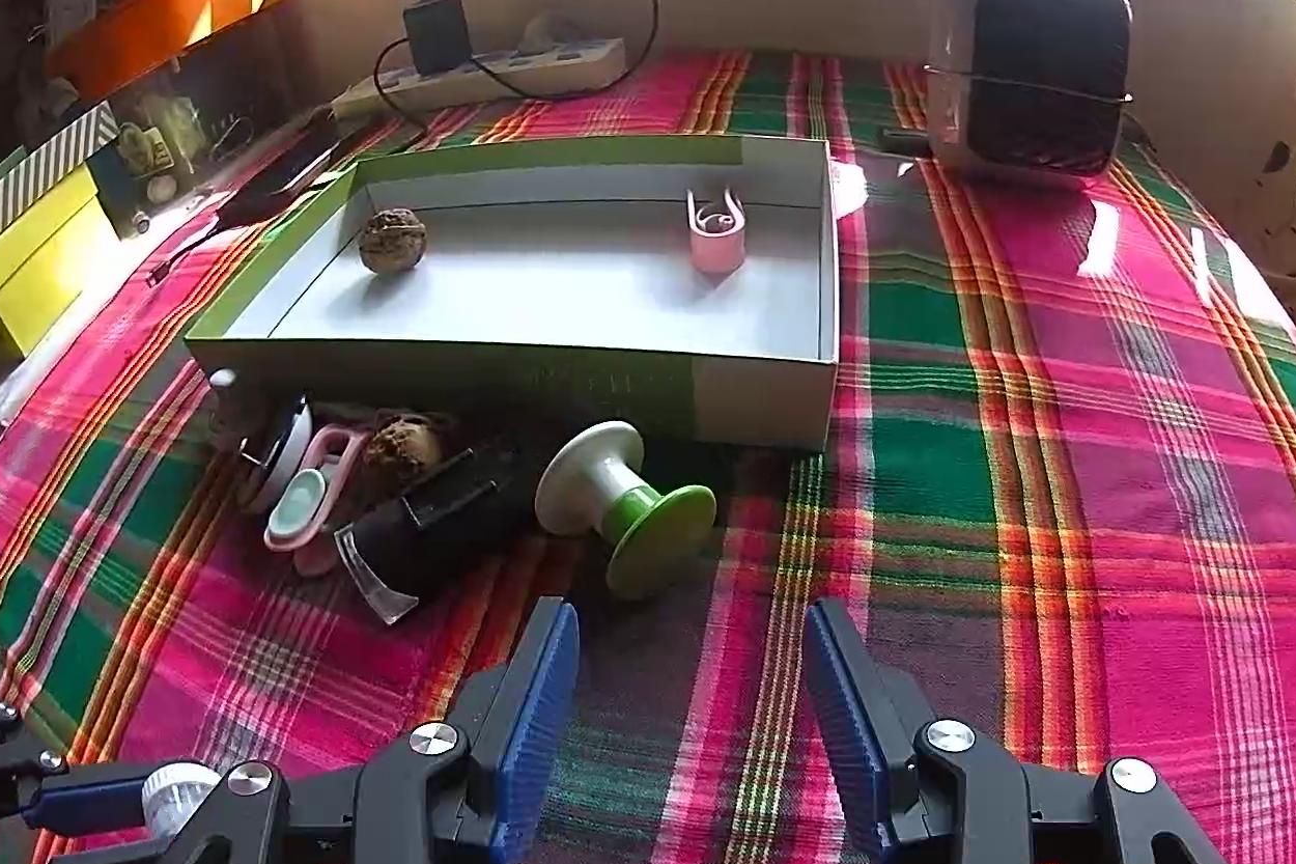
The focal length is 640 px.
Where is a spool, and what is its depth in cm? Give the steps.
Pixel: (593, 486)
Endpoints: (555, 455), (687, 562)
Size in the image = √((687 - 555)² + (562 - 455)²) = 170 px
Physical size ≈ 4.1 cm
Depth = focal length · physical size / size in the image = 640 · 4.1 / 170 = 15.4 cm
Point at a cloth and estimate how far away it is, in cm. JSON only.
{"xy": [1094, 496], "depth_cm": 16.7}
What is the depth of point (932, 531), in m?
0.164
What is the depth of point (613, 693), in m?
0.142
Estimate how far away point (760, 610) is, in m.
0.154
